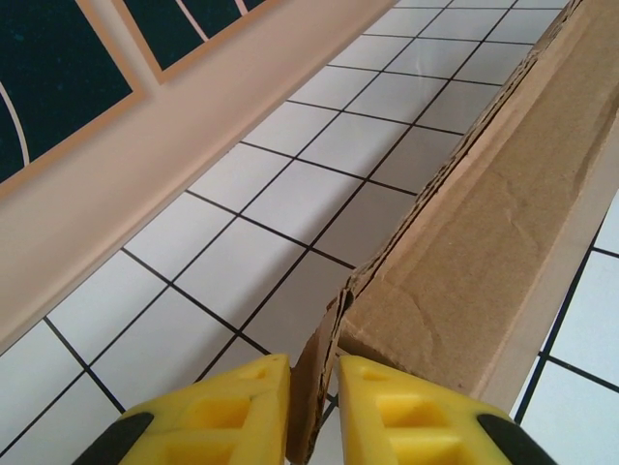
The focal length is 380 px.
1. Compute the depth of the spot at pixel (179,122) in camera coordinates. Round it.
~19 inches.
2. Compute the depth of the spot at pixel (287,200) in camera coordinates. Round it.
~16 inches.
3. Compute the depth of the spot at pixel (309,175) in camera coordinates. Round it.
~17 inches.
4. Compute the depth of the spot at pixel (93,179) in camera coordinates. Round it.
~16 inches.
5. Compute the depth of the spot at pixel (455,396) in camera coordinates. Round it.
~3 inches.
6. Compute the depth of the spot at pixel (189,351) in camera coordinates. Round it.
~13 inches.
